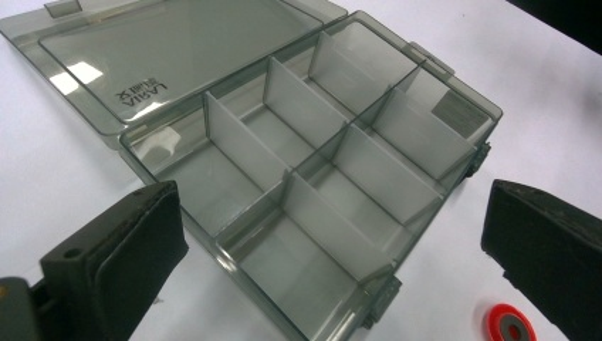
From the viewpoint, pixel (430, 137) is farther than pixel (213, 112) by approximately 3.1 cm.
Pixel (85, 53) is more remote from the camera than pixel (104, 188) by 4.0 cm.
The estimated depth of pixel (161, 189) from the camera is 7.8 cm.
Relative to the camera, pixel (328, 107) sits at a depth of 17.6 cm.
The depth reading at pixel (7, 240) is 14.3 cm.
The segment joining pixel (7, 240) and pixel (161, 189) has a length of 12.4 cm.
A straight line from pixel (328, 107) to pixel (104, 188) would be 13.0 cm long.
